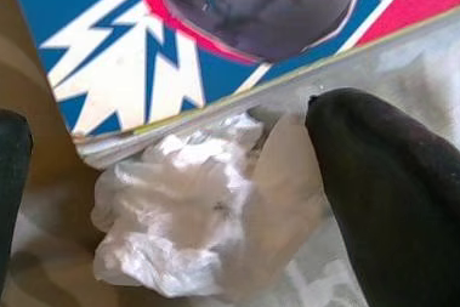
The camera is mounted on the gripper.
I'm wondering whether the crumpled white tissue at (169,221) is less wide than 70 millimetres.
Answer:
Yes.
